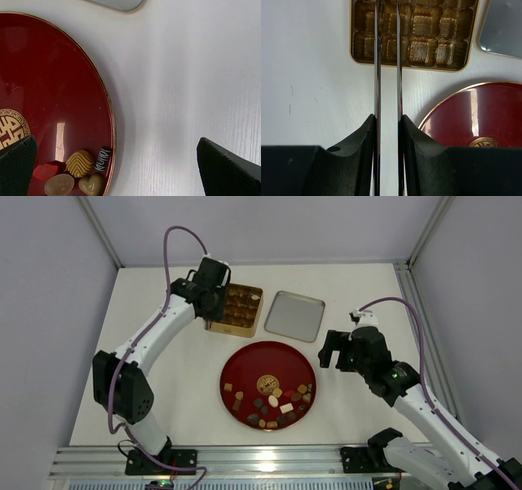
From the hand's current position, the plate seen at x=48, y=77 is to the left.
